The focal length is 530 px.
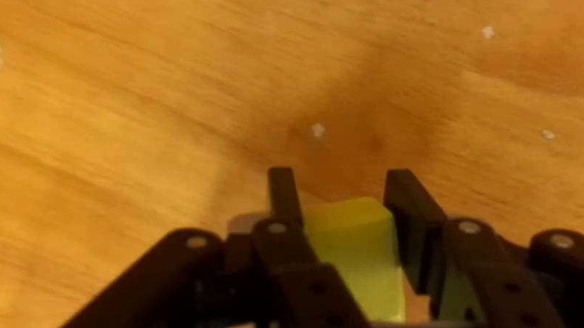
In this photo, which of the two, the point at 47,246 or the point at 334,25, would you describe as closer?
the point at 334,25

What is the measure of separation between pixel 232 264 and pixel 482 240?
0.187 feet

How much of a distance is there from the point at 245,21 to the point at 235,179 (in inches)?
2.77

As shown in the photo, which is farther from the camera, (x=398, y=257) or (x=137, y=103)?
(x=137, y=103)

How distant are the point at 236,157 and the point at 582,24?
15.2 centimetres

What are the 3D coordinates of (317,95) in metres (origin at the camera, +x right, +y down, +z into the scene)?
(0.011, -0.030, 0.235)

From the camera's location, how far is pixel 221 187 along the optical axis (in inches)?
9.60

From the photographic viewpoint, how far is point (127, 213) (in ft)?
0.815

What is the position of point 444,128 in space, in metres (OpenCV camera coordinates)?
(0.064, -0.015, 0.234)

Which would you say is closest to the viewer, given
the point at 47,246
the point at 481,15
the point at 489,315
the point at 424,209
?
the point at 489,315

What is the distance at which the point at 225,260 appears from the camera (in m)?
0.119

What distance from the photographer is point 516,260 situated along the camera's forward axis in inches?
4.89

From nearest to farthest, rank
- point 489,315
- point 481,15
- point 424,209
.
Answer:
point 489,315
point 424,209
point 481,15

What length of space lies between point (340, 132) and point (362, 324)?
0.154m

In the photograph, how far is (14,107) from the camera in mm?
243

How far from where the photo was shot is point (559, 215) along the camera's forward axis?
0.237 meters

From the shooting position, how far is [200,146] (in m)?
0.241

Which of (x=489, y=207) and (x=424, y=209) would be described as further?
(x=489, y=207)

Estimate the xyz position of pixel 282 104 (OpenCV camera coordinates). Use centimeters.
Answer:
(-0.5, -2.6, 23.6)

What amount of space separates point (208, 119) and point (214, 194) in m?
0.034

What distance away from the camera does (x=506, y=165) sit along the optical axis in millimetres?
235

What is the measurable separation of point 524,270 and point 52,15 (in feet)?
0.715

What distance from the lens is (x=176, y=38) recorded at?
0.767ft
